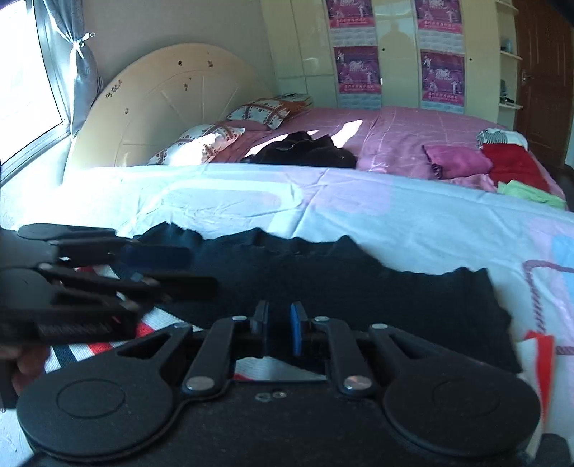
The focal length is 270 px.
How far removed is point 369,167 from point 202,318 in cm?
83.8

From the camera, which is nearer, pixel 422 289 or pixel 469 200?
pixel 422 289

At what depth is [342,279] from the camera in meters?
0.199

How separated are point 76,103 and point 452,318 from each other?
1362 millimetres

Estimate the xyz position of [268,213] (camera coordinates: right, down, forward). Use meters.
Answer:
(-0.014, -0.037, 0.306)

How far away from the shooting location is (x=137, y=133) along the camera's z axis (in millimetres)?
1143

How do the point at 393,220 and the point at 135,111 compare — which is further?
the point at 135,111

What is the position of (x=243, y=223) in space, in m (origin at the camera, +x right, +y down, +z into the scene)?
(-0.043, -0.025, 0.300)

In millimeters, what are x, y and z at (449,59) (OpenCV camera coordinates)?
(1367, -1509, 1454)

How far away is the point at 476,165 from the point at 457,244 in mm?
809

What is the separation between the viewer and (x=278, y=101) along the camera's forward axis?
1.637 m

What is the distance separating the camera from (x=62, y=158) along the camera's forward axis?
87.0cm

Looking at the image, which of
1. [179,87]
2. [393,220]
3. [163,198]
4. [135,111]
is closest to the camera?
[393,220]

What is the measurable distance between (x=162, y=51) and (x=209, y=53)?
1.295ft

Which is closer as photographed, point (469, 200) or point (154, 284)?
point (154, 284)

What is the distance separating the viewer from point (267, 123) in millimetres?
1545

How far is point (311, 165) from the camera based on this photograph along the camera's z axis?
2.761ft

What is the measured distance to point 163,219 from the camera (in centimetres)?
34.5

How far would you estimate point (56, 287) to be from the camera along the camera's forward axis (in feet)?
0.304

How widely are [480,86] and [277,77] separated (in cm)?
188.6

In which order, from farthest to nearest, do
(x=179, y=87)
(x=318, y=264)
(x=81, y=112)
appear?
(x=179, y=87), (x=81, y=112), (x=318, y=264)

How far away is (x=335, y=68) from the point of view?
6.446 feet

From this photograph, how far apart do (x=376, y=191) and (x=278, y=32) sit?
2.467 m
